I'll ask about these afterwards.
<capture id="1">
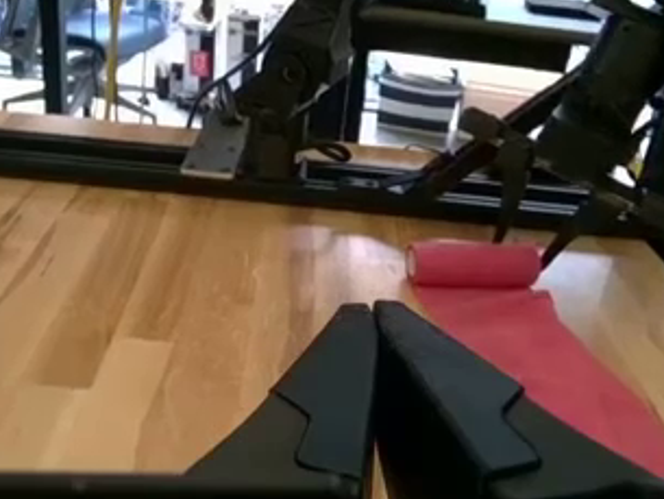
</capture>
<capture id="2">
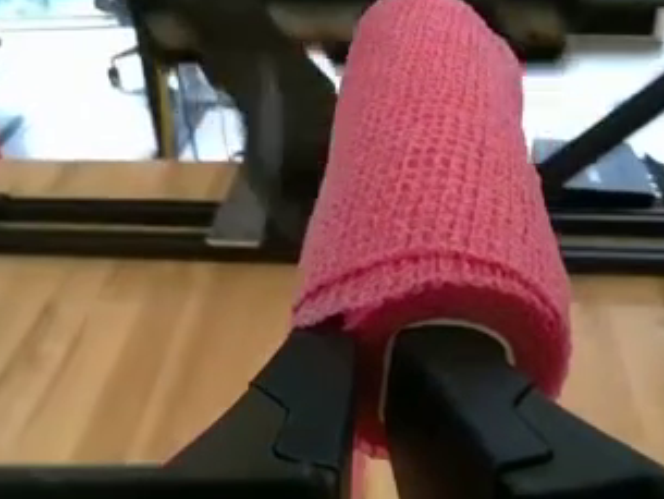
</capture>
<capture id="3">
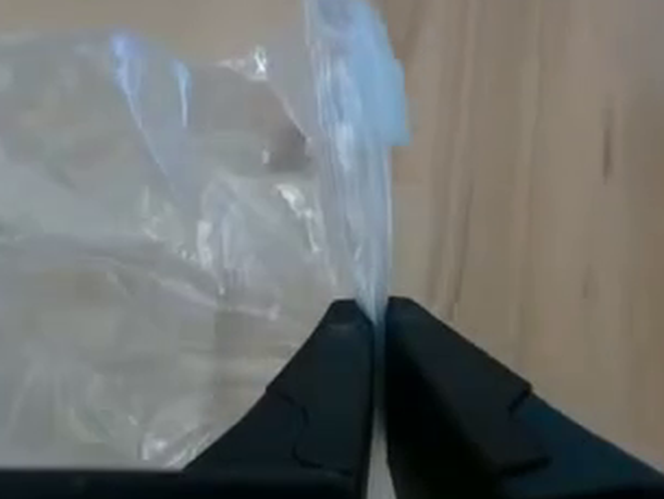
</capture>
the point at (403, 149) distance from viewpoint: 16.3 cm
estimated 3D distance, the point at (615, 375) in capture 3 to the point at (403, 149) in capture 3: 6.7 cm
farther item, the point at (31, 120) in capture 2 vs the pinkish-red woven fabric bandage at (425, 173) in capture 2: The point at (31, 120) in capture 2
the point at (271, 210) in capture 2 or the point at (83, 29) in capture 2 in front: The point at (271, 210) in capture 2
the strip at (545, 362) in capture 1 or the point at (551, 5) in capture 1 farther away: The point at (551, 5) in capture 1
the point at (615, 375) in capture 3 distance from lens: 15.6 cm
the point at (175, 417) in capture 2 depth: 53.0 cm
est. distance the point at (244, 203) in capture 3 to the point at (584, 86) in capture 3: 8.5 cm
